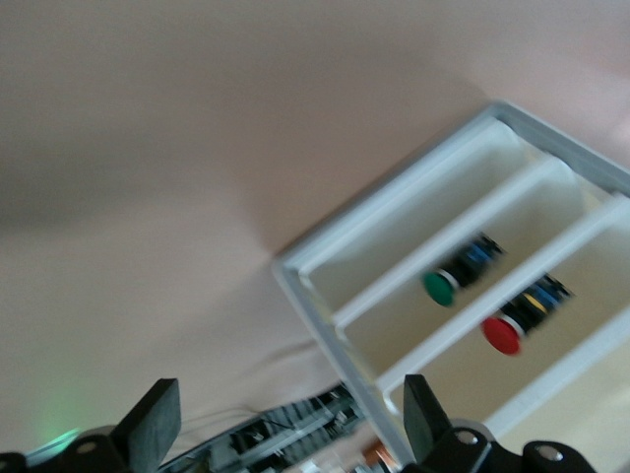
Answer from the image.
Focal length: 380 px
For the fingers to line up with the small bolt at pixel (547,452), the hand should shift 6.9 cm right.
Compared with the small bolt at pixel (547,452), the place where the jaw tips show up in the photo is higher.
